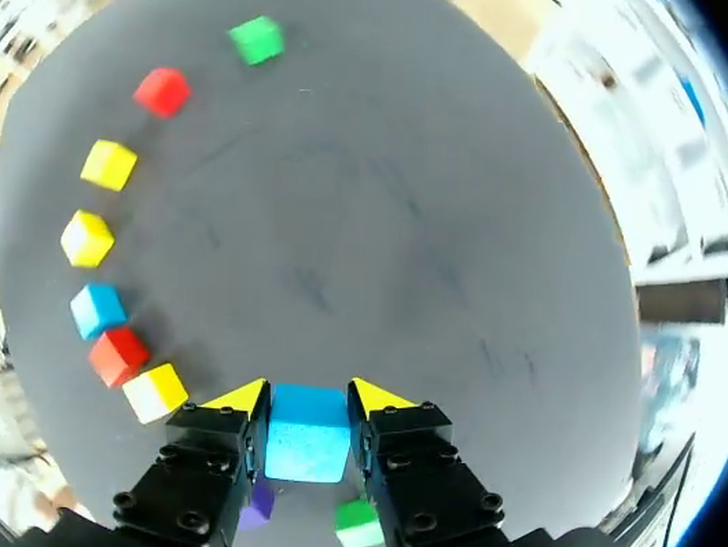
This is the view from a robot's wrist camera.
what is distance of the point at column 394, row 123 to the camera
(A) 16.7in
(B) 7.7in
(C) 35.9in
B

At what distance from the camera does the point at column 345, row 323 appear?
(A) 11.6in
(B) 7.1in
(C) 18.7in
(D) 30.3in
B

Depth estimate for the point at column 103, row 243, please.
(A) 6.0in
(B) 3.4in
A

